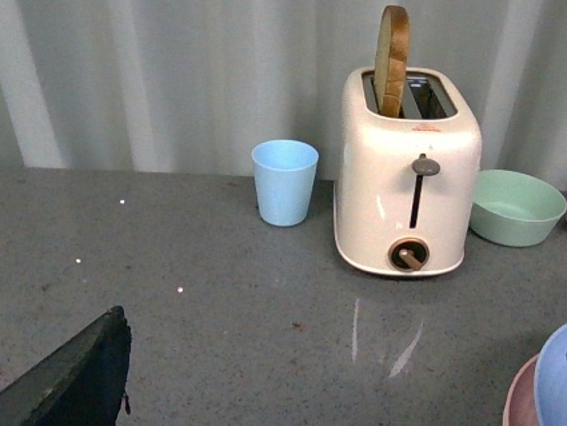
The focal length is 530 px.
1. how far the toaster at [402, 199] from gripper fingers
41.1 cm
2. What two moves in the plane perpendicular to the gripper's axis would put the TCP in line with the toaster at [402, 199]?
right by 8.8 cm, then down by 16.9 cm
